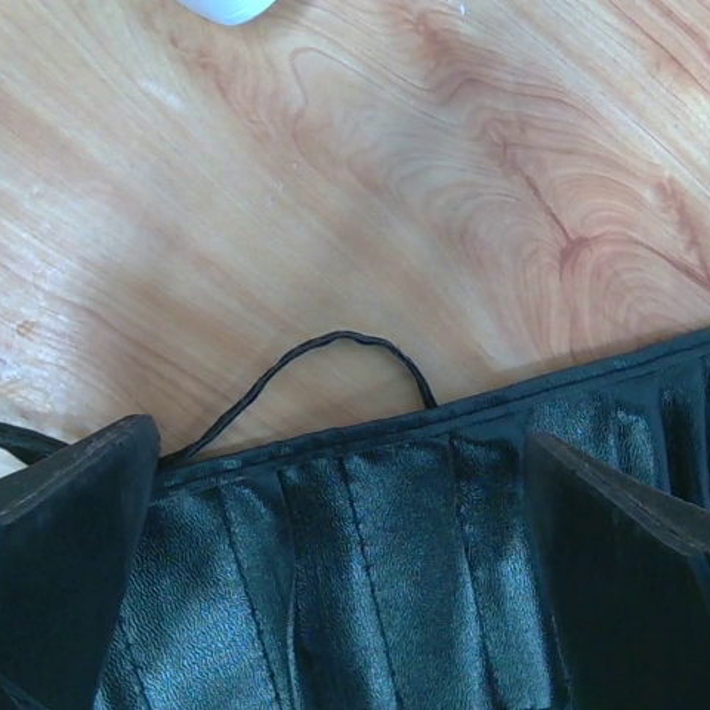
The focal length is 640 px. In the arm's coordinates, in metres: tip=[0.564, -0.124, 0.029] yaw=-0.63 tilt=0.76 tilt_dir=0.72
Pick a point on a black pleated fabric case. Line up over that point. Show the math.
Black pleated fabric case: at (332, 590)
Spot straight below the gripper: (331, 431)
Error right in the picture ≈ 0.000 m
Error up in the picture ≈ -0.042 m
Picture right, in the arm's axes = (cos(yaw), sin(yaw)) = (cos(-0.63), sin(-0.63)) = (0.808, -0.589)
Picture up, in the arm's axes = (-sin(yaw), cos(yaw)) = (0.589, 0.808)
Move = error right * picture right + error up * picture up = 0.000 * (0.808, -0.589) + (-0.042) * (0.589, 0.808) = (-0.025, -0.034) m
Target = tip + move = (0.564, -0.124) + (-0.025, -0.034) = (0.539, -0.158) m
Length of the move = sqrt((-0.025)^2 + (-0.034)^2) = 0.042 m
Lined up before moving (within 0.02 m)? 0.042 >= 0.02, so no
